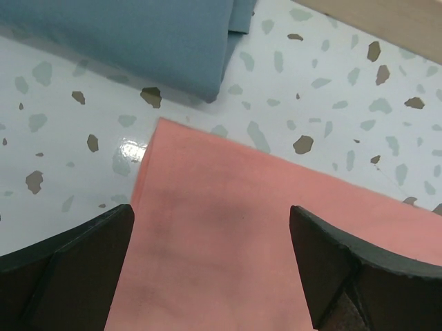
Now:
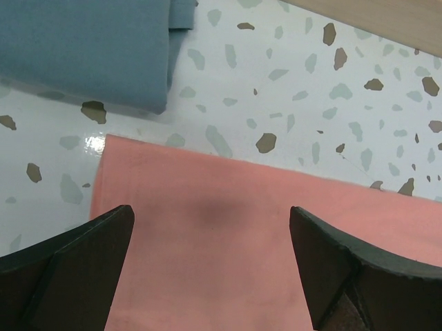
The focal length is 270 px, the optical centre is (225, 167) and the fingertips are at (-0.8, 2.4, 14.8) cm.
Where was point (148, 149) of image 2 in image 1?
[194, 135]
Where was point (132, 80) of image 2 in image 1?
[192, 68]
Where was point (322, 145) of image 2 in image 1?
[358, 154]
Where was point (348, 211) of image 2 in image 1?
[378, 222]
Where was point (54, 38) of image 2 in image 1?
[134, 27]
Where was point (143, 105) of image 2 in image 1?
[196, 93]
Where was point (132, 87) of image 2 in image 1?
[191, 74]
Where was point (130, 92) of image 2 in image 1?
[189, 78]
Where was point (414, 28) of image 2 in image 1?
out of view
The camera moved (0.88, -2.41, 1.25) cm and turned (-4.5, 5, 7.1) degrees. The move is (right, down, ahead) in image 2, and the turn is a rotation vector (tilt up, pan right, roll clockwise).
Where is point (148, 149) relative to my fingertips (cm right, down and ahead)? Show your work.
Match in image 1: (194, 135)
Lens distortion: small
Corrected for the turn = (194, 135) rotated by (4.5, -5, -7.1) degrees = (164, 118)
Parallax in y = 118 − 149 = -31 px
Pixels from centre = 118 − 167 = -49 px
Depth = (focal length × move down − pixels from centre × move ahead) ÷ parallax = (270 × (-2.41) − (-49) × 1.25) ÷ (-31) = (-650.7 − (-61.25)) ÷ (-31) = -589.45 ÷ (-31) = 19.0 cm
Right of the camera = (x − centre x) × depth ÷ focal length = (148 − 225) × 19.0 ÷ 270 = -5.4 cm
Down from the camera = (y − centre y) × depth ÷ focal length = (149 − 167) × 19.0 ÷ 270 = -1.3 cm
Offset = (right, down, depth) − fingertips = (-5.4, -1.3, 19.0) − (-0.8, 2.4, 14.8) = (-4.6, -3.7, 4.2) cm
Between the fingers? no
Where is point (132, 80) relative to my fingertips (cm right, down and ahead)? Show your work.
Match in image 1: (192, 68)
Lens distortion: small
Corrected for the turn = (192, 68) rotated by (4.5, -5, -7.1) degrees = (152, 48)
Parallax in y = 48 − 80 = -32 px
Pixels from centre = 48 − 167 = -119 px
Depth = (focal length × move down − pixels from centre × move ahead) ÷ parallax = (270 × (-2.41) − (-119) × 1.25) ÷ (-32) = (-650.7 − (-148.75)) ÷ (-32) = -501.95 ÷ (-32) = 15.7 cm
Right of the camera = (x − centre x) × depth ÷ focal length = (132 − 225) × 15.7 ÷ 270 = -5.4 cm
Down from the camera = (y − centre y) × depth ÷ focal length = (80 − 167) × 15.7 ÷ 270 = -5.1 cm
Offset = (right, down, depth) − fingertips = (-5.4, -5.1, 15.7) − (-0.8, 2.4, 14.8) = (-4.6, -7.5, 0.9) cm
Between the fingers? no
